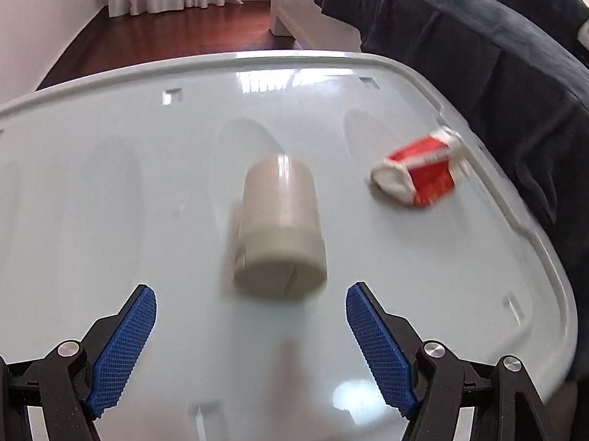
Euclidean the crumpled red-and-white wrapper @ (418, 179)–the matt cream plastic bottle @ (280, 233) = 13.0 centimeters
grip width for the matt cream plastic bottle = 4.4 centimeters
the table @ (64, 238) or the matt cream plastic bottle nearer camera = The matt cream plastic bottle
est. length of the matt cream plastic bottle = 8.6 centimeters
